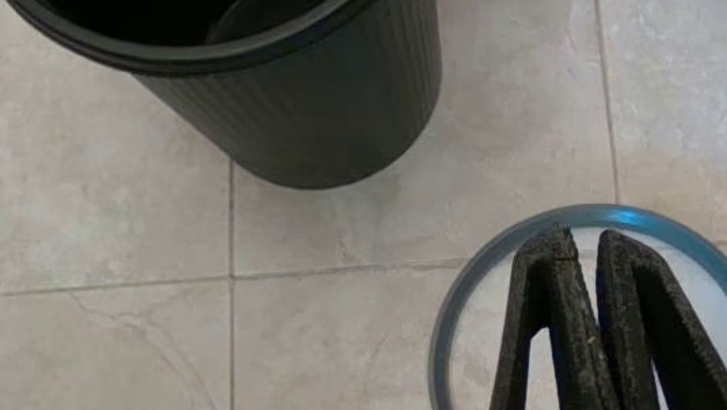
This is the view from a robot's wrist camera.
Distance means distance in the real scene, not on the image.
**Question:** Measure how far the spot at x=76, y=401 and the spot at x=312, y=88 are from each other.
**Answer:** around 33.8 centimeters

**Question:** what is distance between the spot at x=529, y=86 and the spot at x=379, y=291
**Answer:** around 20.4 centimeters

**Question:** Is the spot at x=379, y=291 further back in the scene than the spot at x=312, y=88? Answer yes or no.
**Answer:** yes

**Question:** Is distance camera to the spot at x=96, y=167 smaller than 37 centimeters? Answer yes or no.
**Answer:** no

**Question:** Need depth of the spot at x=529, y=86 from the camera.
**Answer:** around 70.3 centimeters

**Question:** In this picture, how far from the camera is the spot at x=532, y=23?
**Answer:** around 71.8 centimeters

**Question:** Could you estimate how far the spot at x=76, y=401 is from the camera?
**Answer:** around 69.9 centimeters

